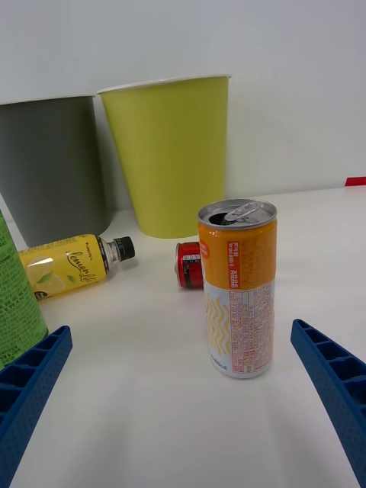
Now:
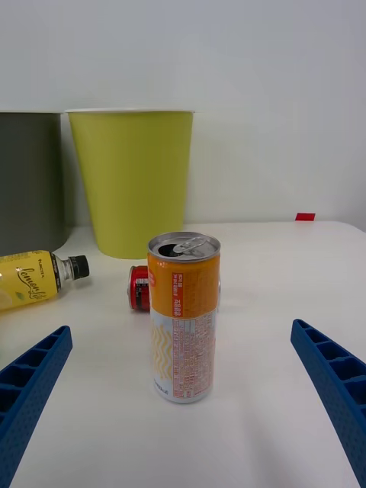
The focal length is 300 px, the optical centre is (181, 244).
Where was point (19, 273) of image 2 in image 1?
[69, 257]
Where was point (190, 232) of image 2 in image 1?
[240, 200]
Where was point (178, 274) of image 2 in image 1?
[234, 243]
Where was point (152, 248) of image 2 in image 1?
[202, 218]
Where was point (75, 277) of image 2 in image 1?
[121, 258]
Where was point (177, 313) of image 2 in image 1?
[234, 284]
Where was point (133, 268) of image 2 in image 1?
[178, 245]
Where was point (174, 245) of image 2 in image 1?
[225, 214]
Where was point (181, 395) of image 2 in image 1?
[241, 370]
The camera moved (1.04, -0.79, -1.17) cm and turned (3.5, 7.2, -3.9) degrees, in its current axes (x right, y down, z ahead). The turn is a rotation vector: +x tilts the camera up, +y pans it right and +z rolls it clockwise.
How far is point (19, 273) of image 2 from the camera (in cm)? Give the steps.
Match in image 1: (69, 257)
Lens distortion: small
Without the rotation = (69, 257) rotated by (-3.5, -7.2, 3.9) degrees = (22, 267)
Parallax in y = 267 − 273 = -6 px, too small to triangulate
Depth by eye ≈ 34.8 cm
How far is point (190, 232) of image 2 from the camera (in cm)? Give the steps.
Match in image 1: (240, 200)
Lens distortion: small
Without the rotation = (240, 200) rotated by (-3.5, -7.2, 3.9) degrees = (204, 222)
Parallax in x = 204 − 190 = 14 px
Pixels from centre = 204 − 181 = 23 px
Depth = (focal length × move right − pixels from centre × move ahead) ÷ parallax = (300 × 1.04 − 23 × (-1.17)) ÷ 14 = (312 − (-26.91)) ÷ 14 = 338.91 ÷ 14 = 24.2 cm
